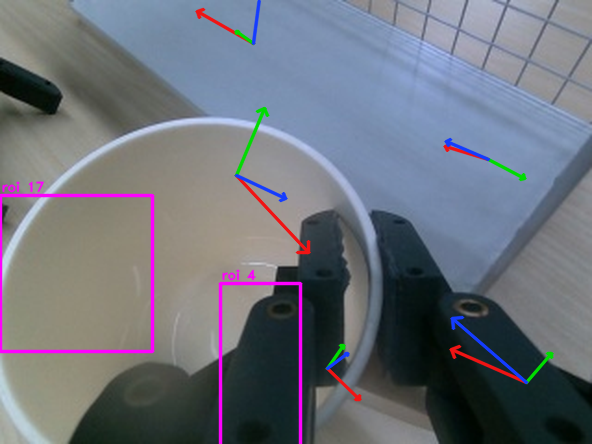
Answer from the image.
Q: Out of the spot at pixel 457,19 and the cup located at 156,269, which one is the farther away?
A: spot at pixel 457,19
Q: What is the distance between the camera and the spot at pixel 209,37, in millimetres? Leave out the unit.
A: 308
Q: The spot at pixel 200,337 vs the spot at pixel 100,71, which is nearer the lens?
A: spot at pixel 200,337
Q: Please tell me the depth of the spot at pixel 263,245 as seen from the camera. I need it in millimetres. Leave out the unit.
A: 189
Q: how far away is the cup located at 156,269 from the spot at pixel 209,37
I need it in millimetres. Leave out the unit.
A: 208
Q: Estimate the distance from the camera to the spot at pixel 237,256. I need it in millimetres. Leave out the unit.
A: 194
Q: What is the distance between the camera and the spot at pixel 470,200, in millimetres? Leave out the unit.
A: 211
